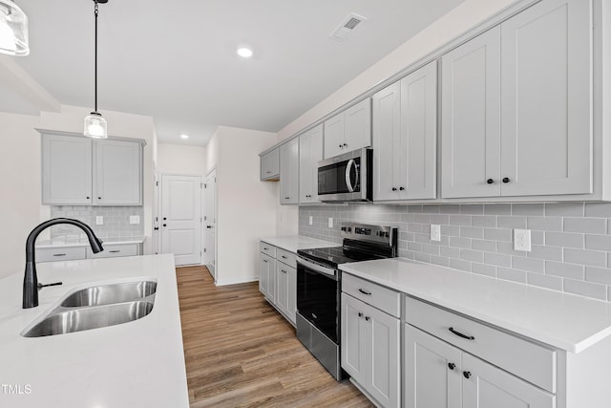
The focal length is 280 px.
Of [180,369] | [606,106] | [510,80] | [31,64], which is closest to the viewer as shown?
[180,369]

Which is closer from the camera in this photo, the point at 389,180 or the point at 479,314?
the point at 479,314

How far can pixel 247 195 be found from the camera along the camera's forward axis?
4941 mm

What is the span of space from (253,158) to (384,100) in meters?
3.24

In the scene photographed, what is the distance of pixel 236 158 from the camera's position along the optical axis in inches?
191

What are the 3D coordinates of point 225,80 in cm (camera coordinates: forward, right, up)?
(309, -87, 135)

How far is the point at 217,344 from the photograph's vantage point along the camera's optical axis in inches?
110

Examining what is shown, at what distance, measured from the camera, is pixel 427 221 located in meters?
2.18

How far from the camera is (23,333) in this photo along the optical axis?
1069 mm

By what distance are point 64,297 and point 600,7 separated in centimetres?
274

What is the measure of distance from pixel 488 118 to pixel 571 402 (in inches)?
48.8

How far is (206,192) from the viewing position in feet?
20.0

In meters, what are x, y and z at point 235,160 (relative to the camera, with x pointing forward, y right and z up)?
(4.85, -1.21, 0.76)

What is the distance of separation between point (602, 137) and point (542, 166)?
214 mm

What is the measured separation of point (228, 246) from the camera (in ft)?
15.6

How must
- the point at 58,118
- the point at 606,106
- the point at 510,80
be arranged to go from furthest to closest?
the point at 58,118 > the point at 510,80 > the point at 606,106

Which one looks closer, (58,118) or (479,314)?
(479,314)

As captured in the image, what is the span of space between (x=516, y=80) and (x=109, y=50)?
305 centimetres

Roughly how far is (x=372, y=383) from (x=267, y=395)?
0.78m

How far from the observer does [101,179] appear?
371 centimetres

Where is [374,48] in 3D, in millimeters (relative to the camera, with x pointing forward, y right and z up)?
(2449, 601, 1352)

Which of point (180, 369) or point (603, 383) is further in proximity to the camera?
point (603, 383)

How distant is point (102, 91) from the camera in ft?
11.0
